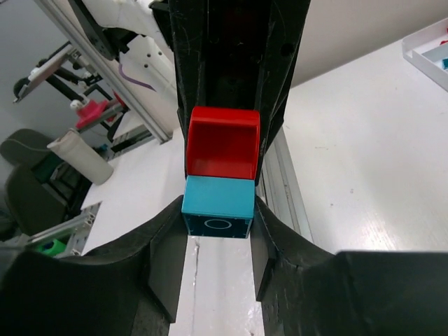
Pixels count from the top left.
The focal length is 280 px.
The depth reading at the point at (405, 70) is 0.579 m.
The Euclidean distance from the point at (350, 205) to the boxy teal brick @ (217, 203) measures 0.376 m.
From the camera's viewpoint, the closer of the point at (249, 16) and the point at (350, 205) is the point at (249, 16).
